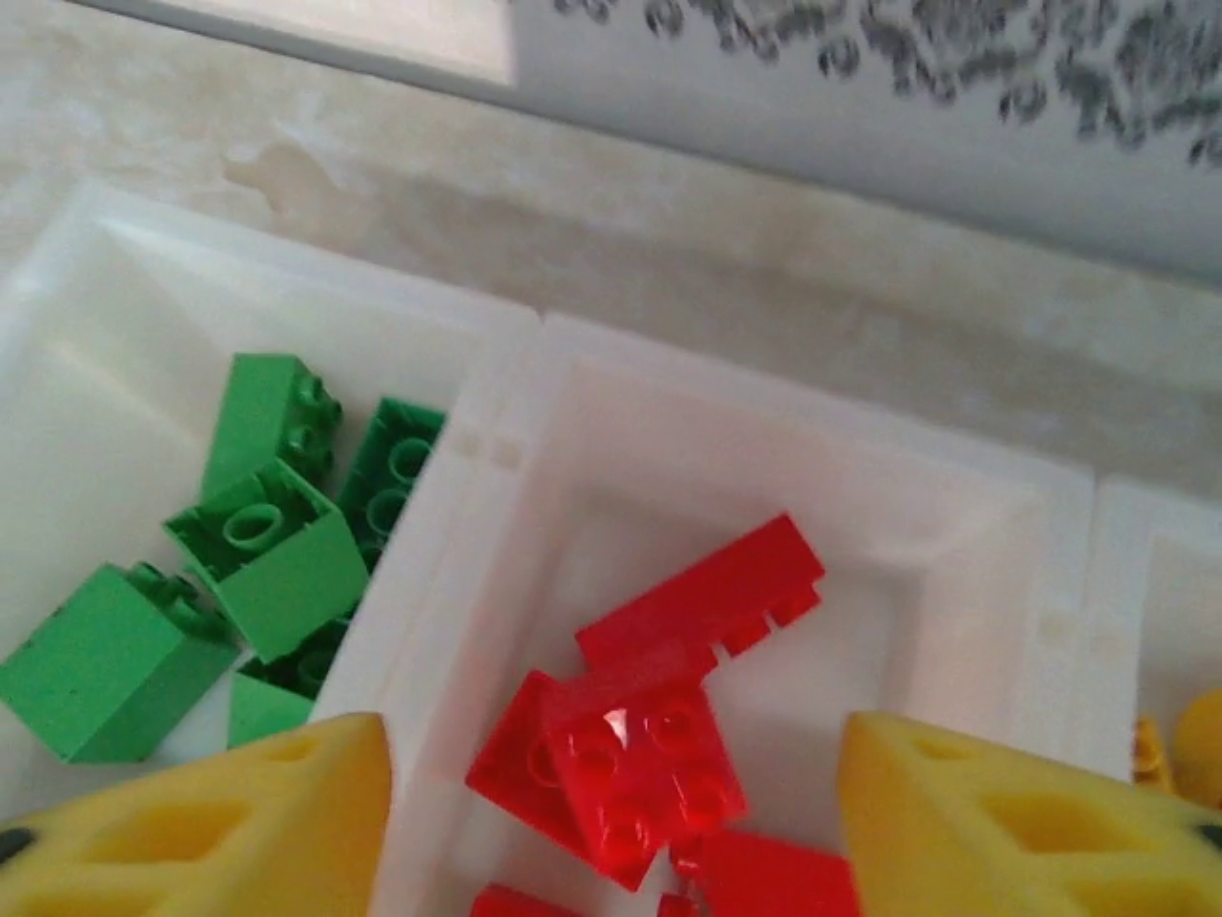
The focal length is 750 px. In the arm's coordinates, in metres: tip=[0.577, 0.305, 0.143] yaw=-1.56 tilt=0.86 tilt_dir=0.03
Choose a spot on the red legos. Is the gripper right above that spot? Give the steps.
Red legos: at (640, 755)
Where the gripper would land: (622, 768)
Gap right in the image ≈ 0.003 m
Gap up in the image ≈ 0.003 m
Image right, in the arm's axes = (cos(yaw), sin(yaw)) = (cos(-1.56), sin(-1.56)) = (0.011, -1.000)
Image up, in the arm's axes = (-sin(yaw), cos(yaw)) = (1.000, 0.011)
Move = gap right × image right + gap up × image up = 0.003 × (0.011, -1.000) + 0.003 × (1.000, 0.011) = (0.003, -0.003) m
New position = tip + move = (0.577, 0.305) + (0.003, -0.003) = (0.580, 0.302) m
Distance to move = √(0.003² + (-0.003)²) = 0.004 m
Lined up (within 0.02 m)? 0.004 < 0.02, so yes
